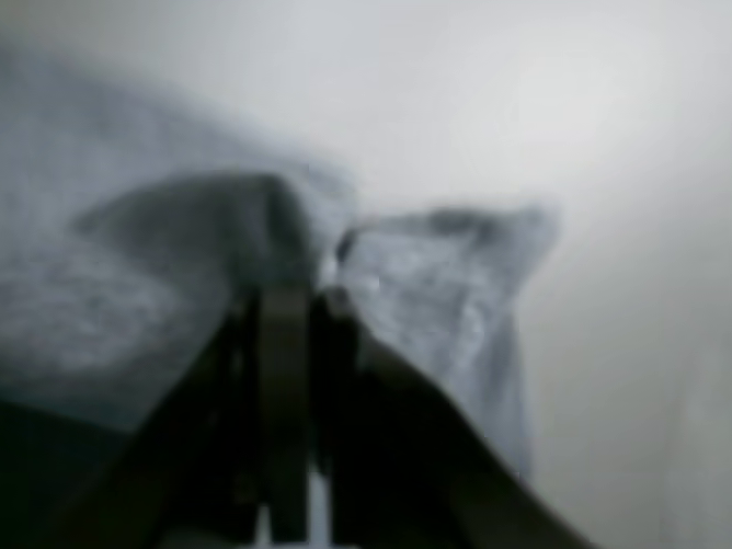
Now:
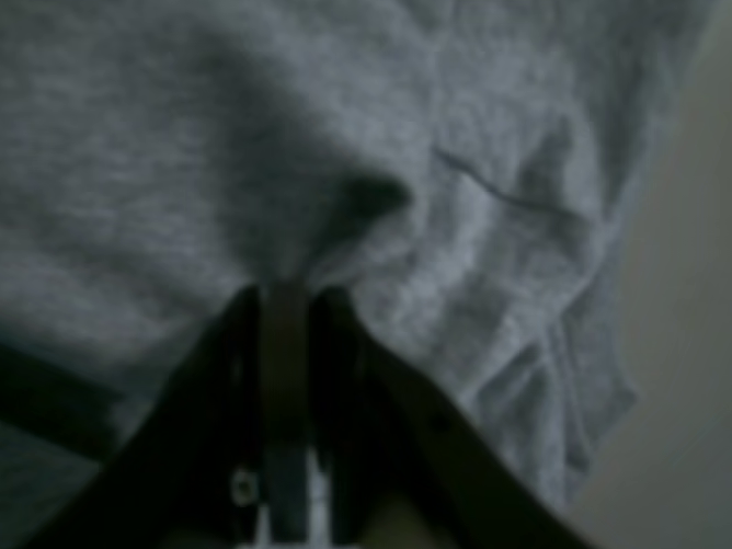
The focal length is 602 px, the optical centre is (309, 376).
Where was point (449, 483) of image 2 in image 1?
on the gripper
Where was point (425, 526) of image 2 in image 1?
on the gripper
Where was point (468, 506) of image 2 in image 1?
on the gripper
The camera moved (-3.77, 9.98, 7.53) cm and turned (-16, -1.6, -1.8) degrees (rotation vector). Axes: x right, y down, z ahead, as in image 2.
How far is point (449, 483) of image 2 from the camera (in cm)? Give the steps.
In image 1: it moves with the camera, so can't triangulate
Depth by eye ≈ 6.9 cm
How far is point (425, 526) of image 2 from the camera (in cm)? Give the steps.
In image 1: it moves with the camera, so can't triangulate
Depth by eye ≈ 7.2 cm
